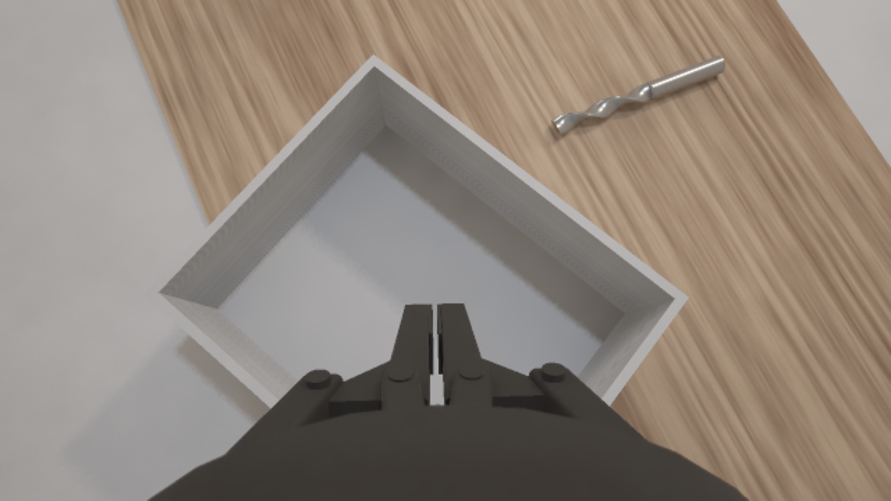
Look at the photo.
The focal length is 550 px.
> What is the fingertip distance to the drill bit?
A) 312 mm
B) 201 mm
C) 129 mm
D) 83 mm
B
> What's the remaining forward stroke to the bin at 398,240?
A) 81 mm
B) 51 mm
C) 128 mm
C
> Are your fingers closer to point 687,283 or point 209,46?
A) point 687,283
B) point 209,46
A
